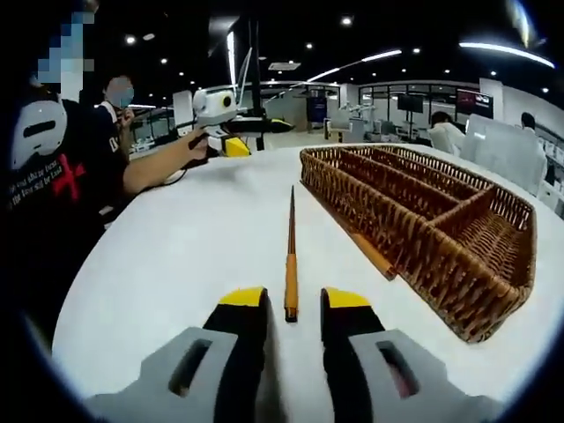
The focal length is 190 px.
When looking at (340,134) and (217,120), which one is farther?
(340,134)

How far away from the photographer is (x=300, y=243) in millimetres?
179

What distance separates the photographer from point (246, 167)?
0.430 m

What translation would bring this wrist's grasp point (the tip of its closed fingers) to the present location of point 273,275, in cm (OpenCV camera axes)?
(-2.6, 0.2, 1.7)

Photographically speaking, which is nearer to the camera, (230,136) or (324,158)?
(230,136)

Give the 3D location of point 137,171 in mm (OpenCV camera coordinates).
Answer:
(-359, -79, 317)

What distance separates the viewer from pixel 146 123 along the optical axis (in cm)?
429.5

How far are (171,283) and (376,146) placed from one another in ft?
1.350

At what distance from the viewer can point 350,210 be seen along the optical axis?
0.627 ft

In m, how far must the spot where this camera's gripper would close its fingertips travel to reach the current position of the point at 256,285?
0.040

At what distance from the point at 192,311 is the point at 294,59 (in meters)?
5.755

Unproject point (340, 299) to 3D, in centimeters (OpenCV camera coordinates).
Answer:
(2.7, 5.2, 9.2)

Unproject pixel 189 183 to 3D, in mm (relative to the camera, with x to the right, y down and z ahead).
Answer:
(-224, -47, 362)

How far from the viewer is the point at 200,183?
1.160 feet

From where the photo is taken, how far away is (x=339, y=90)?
5361 mm

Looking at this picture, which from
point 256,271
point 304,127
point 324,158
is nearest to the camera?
point 256,271

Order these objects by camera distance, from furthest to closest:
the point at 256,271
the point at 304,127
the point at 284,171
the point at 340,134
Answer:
1. the point at 304,127
2. the point at 340,134
3. the point at 284,171
4. the point at 256,271

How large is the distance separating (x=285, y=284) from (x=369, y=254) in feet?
0.255

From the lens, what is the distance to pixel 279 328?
0.101 meters

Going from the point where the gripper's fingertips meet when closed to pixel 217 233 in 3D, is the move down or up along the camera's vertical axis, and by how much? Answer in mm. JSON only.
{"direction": "up", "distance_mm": 24}

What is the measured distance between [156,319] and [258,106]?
2.694 ft

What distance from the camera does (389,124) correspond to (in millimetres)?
4365

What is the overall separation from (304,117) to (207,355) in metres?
6.136

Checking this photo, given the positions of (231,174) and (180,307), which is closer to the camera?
(180,307)

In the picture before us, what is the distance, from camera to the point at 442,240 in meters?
0.086

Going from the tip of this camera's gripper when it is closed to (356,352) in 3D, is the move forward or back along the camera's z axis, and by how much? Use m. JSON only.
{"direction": "back", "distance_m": 0.079}

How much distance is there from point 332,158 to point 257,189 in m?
0.150
